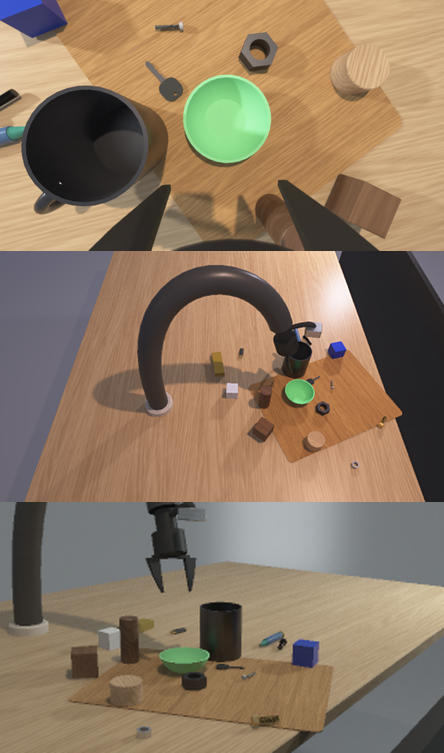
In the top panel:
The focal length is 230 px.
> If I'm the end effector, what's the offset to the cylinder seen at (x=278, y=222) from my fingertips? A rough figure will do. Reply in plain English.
2 in right, 3 in down and 2 in forward to reach the cylinder seen at (x=278, y=222).
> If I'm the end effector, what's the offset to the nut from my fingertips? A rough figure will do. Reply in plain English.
2 in right, 3 in up and 7 in forward to reach the nut.
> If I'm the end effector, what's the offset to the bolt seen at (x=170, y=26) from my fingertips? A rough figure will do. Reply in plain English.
2 in left, 4 in up and 7 in forward to reach the bolt seen at (x=170, y=26).
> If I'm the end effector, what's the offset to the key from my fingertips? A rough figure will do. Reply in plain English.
3 in left, 1 in up and 6 in forward to reach the key.
